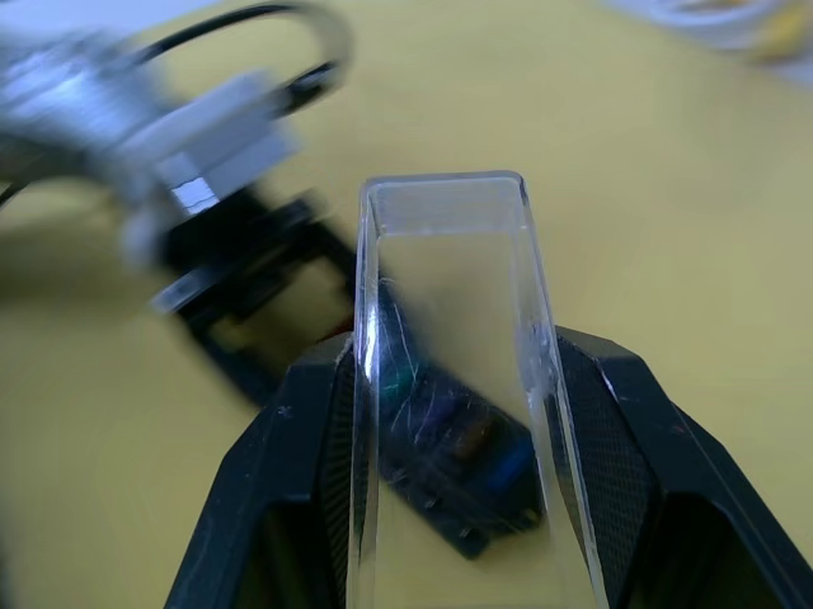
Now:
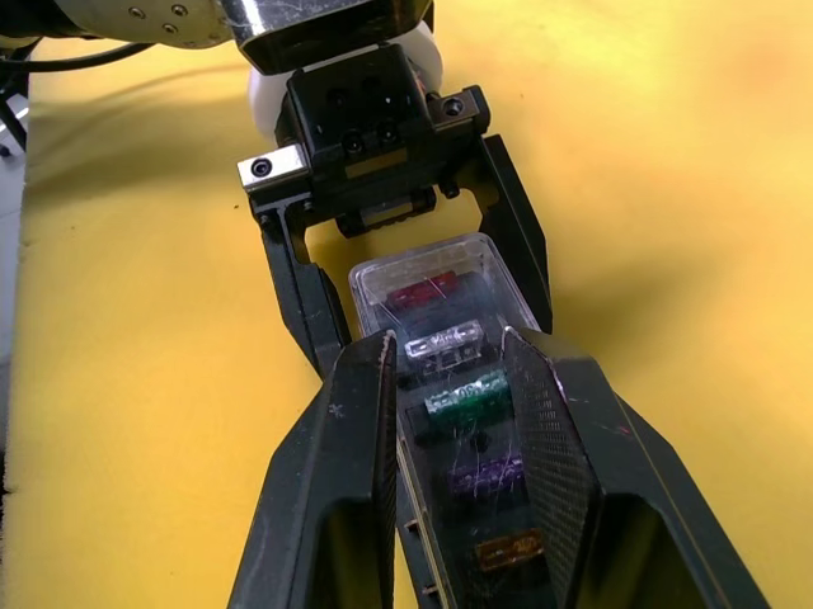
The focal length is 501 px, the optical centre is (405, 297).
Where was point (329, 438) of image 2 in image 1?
on the gripper
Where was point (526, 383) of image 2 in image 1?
on the gripper
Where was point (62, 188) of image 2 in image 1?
out of view
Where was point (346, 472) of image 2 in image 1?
on the gripper
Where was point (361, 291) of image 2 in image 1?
moved
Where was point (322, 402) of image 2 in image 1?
on the gripper
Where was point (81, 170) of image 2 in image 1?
out of view
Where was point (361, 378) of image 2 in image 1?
on the gripper
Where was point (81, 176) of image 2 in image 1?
out of view
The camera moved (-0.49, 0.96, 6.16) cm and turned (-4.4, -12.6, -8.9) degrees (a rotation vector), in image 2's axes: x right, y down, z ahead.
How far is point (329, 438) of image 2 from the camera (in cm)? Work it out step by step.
Match in image 1: it moves with the camera, so can't triangulate
Depth ≈ 6.6 cm
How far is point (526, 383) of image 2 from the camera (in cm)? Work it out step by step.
Match in image 1: it moves with the camera, so can't triangulate
Depth ≈ 9.1 cm
